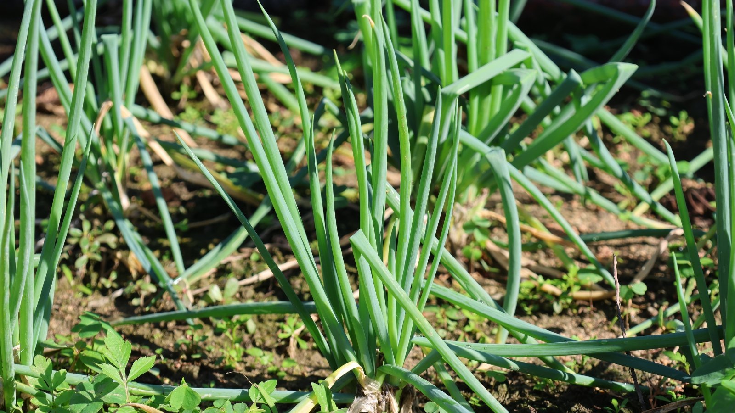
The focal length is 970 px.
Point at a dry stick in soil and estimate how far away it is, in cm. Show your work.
Location: (623, 328)
Edge pixels: (612, 254), (641, 409)
Size in the image = sqrt((641 - 612)^2 + (409 - 254)^2) = 158 px
Real size: about 12.0 cm
Distance = focal length * real size / size in the image = 970 * 12.0 / 158 = 73.7 cm
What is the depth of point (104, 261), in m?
0.97
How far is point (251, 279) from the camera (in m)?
0.94
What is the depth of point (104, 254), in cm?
97.8
